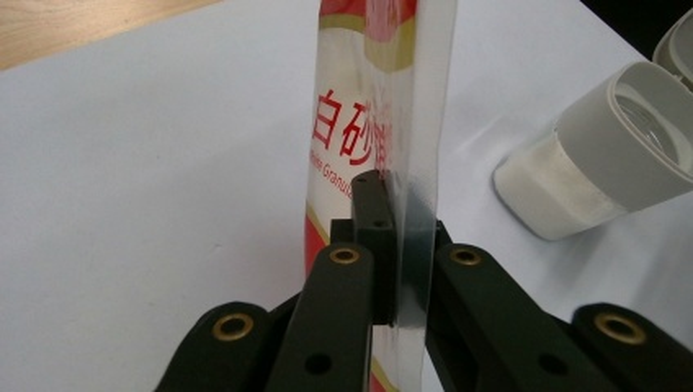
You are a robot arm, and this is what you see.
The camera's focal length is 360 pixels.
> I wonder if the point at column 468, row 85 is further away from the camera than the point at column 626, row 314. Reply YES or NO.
YES
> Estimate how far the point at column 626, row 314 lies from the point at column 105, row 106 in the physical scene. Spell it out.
twenty-six centimetres
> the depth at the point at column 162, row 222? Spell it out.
twenty centimetres
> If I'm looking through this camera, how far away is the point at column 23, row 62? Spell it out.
twenty-three centimetres
